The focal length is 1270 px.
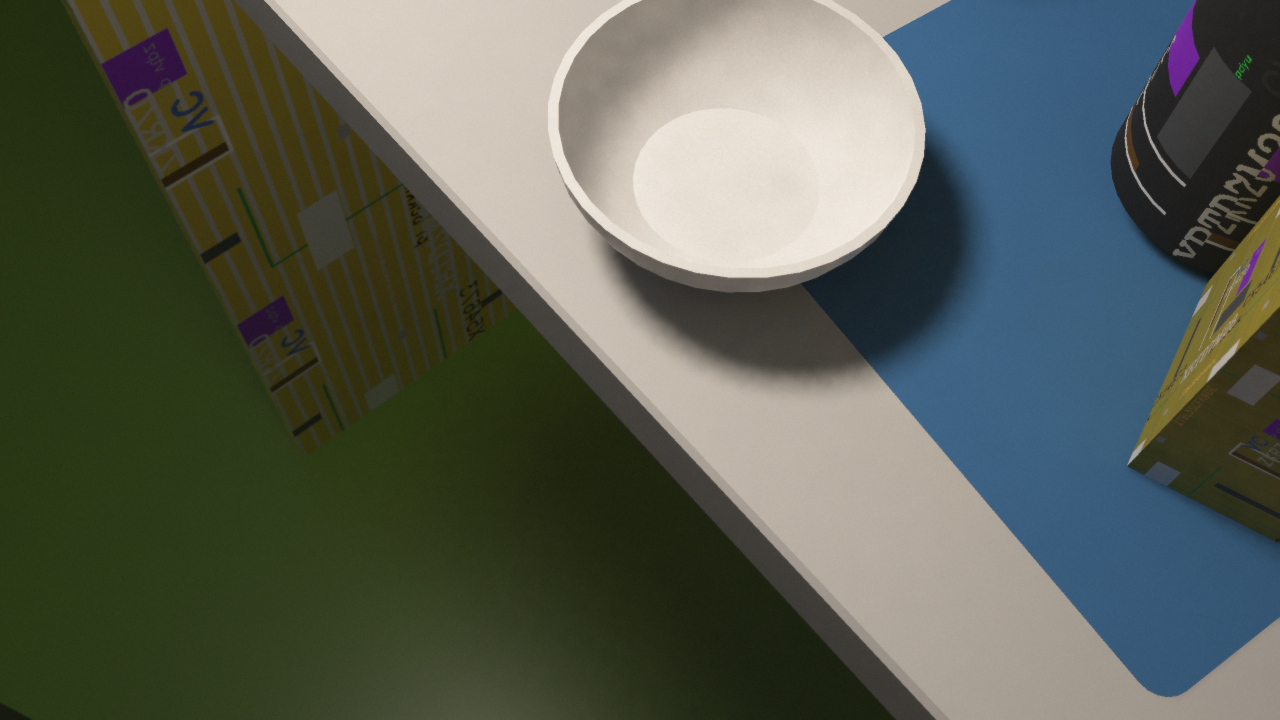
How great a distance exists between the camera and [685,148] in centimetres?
40.2

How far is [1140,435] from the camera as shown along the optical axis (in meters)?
0.363

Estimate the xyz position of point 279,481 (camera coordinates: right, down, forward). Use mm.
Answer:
(-373, 126, 1314)

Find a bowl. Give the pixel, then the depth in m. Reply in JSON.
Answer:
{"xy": [735, 137], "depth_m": 0.404}

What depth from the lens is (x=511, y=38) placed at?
16.76 inches

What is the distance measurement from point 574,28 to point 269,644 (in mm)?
958

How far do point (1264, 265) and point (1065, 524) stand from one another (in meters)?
0.086

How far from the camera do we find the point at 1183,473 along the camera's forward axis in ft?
1.139

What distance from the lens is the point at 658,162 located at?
39.9 centimetres

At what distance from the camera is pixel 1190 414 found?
325 millimetres

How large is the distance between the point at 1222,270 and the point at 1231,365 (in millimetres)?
82

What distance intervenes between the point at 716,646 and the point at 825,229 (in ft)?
3.023

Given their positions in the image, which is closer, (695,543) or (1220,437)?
(1220,437)

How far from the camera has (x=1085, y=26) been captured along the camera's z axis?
43.5 cm

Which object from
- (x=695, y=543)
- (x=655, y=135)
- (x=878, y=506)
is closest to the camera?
(x=878, y=506)

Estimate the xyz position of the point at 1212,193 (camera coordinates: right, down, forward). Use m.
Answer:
(0.162, -0.047, 0.359)

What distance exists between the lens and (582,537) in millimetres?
1295

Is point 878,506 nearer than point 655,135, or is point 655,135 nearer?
point 878,506
